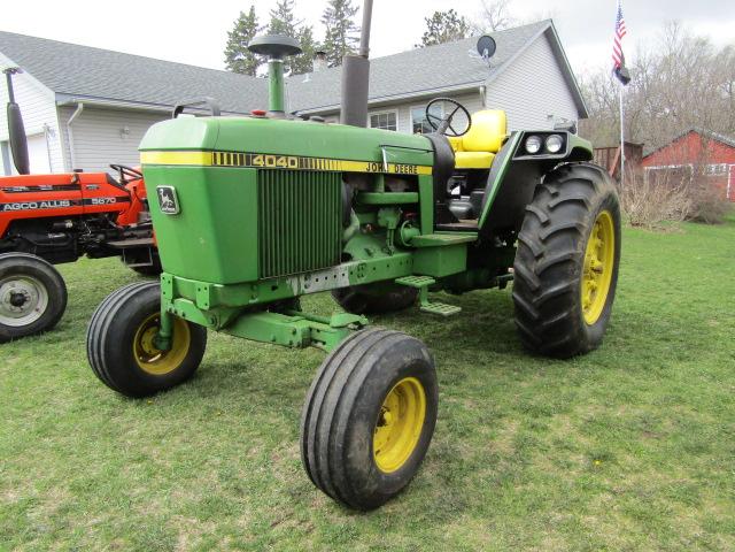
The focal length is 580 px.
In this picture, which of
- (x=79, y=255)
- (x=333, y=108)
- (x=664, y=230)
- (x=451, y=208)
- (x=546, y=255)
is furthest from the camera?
(x=333, y=108)

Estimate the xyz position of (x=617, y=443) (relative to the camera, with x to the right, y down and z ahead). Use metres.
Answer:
(1.18, 0.79, 2.73)

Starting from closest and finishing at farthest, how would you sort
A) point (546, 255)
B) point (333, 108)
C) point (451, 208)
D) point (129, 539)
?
point (129, 539), point (546, 255), point (451, 208), point (333, 108)

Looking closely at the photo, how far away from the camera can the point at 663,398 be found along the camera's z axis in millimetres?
3203

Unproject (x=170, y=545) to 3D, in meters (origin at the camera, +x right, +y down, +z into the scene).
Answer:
(-0.70, 0.96, 2.06)

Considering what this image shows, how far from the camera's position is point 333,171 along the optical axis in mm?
2861

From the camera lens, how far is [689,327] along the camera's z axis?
4.57 meters

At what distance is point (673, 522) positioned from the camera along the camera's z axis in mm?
2133

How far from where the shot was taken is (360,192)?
3227mm

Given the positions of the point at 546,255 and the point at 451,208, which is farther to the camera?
the point at 451,208

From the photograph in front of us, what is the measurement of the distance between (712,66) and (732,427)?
26863mm

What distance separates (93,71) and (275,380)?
12620mm

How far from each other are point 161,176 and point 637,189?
12.6 m

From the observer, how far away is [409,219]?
354cm

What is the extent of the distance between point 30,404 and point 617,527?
10.2 ft

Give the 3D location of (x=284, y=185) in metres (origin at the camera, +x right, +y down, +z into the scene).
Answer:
(-0.38, -0.41, 2.65)

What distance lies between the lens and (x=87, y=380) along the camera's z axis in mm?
3678

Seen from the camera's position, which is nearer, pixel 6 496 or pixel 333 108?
pixel 6 496

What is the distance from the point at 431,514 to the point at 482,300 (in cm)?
351

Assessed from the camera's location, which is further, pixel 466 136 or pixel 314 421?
pixel 466 136

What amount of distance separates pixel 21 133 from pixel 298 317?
4.54 meters

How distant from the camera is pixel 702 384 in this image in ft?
11.1

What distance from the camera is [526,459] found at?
2.60 meters
